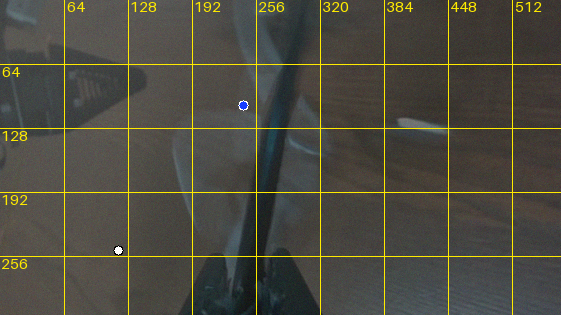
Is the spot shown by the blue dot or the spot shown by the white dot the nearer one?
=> The spot shown by the blue dot
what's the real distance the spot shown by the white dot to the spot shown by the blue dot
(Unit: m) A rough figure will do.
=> ~0.30 m
